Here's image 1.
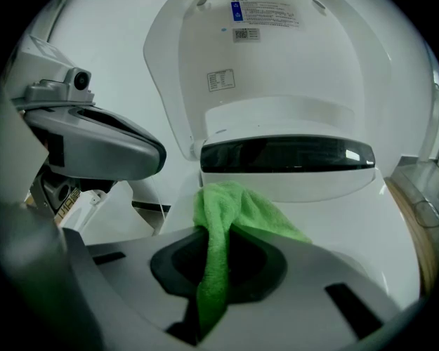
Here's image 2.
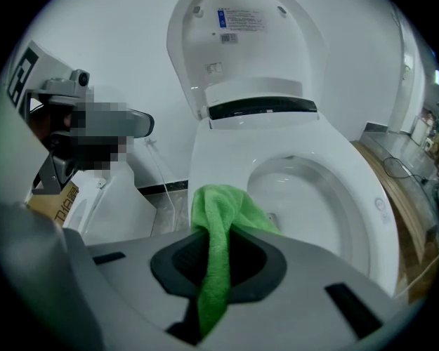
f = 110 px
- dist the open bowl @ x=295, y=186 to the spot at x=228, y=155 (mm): 271
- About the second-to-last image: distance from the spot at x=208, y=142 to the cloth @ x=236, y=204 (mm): 99
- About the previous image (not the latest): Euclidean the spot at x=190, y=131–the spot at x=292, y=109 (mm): 190
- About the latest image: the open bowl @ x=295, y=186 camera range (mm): 308
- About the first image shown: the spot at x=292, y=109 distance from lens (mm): 141
